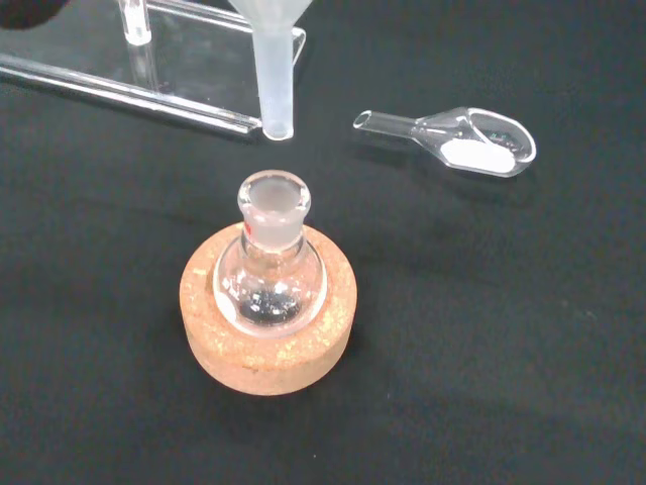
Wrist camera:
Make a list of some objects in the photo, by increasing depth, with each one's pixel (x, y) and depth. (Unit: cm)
- glass round-bottom flask: [270, 281]; 25.2 cm
- glass weighing funnel: [478, 140]; 36.5 cm
- clear glass tube: [378, 122]; 36.6 cm
- clear glass tube: [137, 31]; 38.9 cm
- clear acrylic stand: [197, 66]; 39.3 cm

